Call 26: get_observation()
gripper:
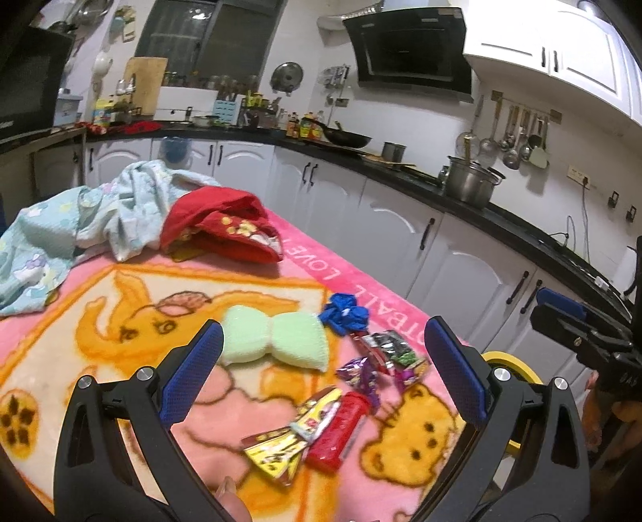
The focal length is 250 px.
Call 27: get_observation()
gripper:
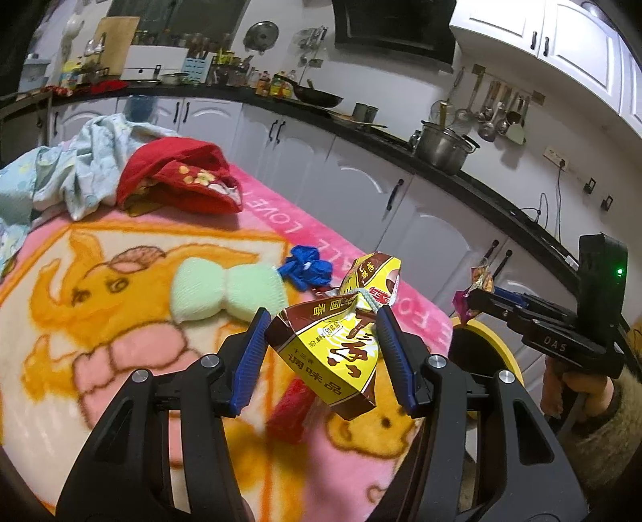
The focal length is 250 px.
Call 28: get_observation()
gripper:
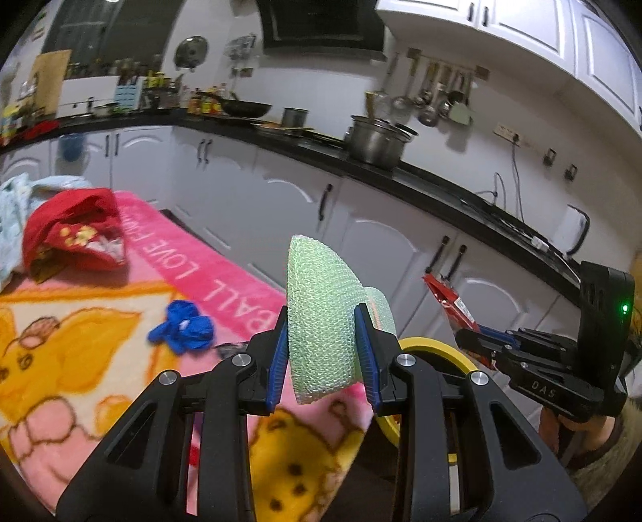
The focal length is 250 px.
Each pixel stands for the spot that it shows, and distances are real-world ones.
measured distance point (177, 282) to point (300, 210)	0.594 m
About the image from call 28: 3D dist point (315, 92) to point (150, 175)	1.155 m
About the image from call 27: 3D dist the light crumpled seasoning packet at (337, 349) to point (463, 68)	1.578 m
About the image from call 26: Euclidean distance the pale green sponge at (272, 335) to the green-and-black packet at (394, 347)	0.174 m
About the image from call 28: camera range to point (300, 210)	0.877 m
